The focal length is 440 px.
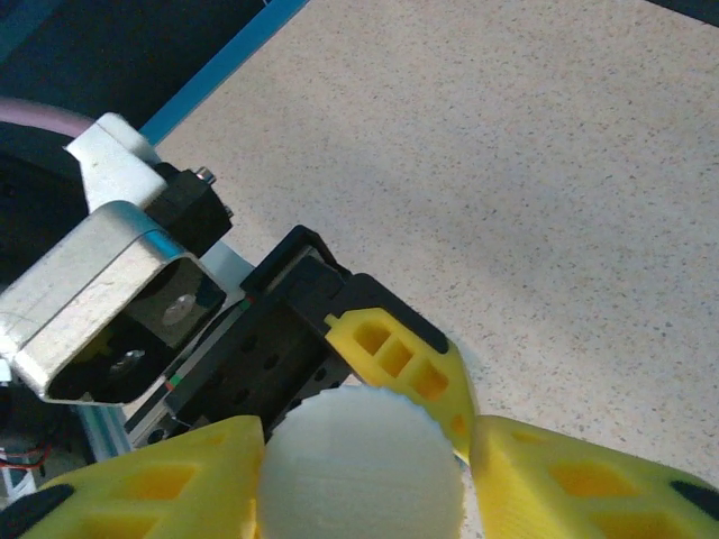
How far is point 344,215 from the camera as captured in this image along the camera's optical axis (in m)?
0.477

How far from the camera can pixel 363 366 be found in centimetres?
13.8

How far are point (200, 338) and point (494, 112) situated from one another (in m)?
0.407

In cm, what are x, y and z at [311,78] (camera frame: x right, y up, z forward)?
(-6.4, 25.5, 56.9)

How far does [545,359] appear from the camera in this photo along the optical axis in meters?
0.361

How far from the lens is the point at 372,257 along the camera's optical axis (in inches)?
17.64

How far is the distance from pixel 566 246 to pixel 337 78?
0.350 m

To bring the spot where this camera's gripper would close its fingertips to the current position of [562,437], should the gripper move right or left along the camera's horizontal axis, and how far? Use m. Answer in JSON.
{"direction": "right", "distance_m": 0.035}

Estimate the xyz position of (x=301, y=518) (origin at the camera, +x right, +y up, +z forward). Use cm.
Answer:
(-1.1, -4.4, 7.9)

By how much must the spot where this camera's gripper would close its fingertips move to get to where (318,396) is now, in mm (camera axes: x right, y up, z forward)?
(-10, 9, -3)

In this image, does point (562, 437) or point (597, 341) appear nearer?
point (562, 437)

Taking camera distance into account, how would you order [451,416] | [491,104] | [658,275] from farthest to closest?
1. [491,104]
2. [658,275]
3. [451,416]

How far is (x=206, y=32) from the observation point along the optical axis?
0.642 m

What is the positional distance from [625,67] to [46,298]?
0.510 meters

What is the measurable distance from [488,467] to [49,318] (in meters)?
0.093

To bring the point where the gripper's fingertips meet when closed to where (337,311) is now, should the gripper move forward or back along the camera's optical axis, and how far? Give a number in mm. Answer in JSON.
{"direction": "forward", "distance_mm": 53}

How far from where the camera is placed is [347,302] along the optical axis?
0.481 feet

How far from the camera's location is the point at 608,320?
0.355 metres

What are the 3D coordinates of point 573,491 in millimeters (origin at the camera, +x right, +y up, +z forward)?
(35, -35, 71)

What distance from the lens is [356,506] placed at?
79mm

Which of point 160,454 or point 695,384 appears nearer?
point 160,454

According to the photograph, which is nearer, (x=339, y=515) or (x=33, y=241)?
(x=339, y=515)

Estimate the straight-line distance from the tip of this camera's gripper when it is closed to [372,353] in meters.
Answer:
0.050

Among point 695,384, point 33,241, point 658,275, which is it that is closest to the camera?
point 33,241

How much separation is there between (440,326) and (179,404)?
290 mm

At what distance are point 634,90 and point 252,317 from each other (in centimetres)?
44.0

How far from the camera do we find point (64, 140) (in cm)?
61.8
